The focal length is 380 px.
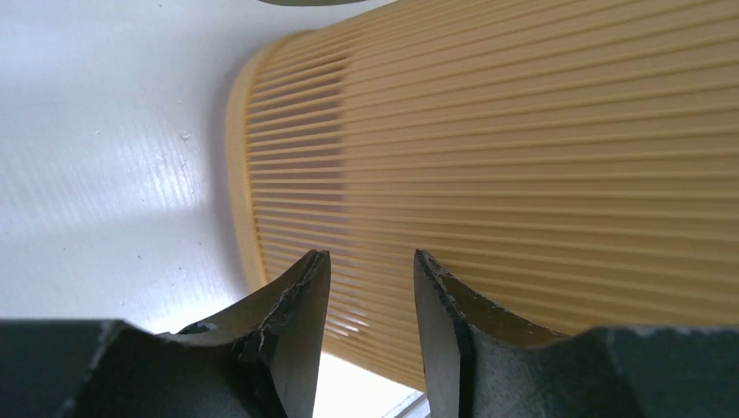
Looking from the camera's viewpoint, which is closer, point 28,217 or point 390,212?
point 390,212

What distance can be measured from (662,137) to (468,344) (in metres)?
0.074

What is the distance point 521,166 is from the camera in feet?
0.370

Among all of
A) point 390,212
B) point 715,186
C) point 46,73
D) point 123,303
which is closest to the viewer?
point 715,186

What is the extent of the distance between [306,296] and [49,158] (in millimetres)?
208

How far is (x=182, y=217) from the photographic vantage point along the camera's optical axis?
0.256m

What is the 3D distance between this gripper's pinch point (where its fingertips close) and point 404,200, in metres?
0.031

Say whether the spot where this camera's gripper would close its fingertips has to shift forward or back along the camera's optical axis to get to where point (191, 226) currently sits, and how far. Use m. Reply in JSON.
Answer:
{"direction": "forward", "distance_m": 0.111}

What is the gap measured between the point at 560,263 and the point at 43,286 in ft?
0.875

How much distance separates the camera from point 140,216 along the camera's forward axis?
24.2cm

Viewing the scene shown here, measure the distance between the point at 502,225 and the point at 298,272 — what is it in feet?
0.208

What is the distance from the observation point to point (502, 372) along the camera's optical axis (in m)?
0.052

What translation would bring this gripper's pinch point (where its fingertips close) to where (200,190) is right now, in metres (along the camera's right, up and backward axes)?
(-0.122, 0.041, -0.112)

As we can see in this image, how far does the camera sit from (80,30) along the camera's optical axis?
21.5 centimetres

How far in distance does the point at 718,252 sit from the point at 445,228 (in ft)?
0.226

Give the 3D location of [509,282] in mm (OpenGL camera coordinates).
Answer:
(39, -18, -115)

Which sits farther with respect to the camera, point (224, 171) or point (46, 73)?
point (224, 171)

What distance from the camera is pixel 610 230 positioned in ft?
0.329

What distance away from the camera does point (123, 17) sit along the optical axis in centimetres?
22.6

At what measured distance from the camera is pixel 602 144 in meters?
0.101

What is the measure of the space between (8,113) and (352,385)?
1.032 ft

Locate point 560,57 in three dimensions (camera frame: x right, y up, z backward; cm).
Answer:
(5.1, 4.7, -10.6)

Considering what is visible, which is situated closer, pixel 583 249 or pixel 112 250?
pixel 583 249

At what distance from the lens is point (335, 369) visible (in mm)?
344

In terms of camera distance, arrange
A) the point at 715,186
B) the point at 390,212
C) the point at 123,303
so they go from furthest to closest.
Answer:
the point at 123,303, the point at 390,212, the point at 715,186

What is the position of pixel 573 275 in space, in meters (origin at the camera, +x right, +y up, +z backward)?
(0.054, -0.014, -0.105)

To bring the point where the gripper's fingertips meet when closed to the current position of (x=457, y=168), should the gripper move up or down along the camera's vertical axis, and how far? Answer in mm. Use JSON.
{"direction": "up", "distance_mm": 36}
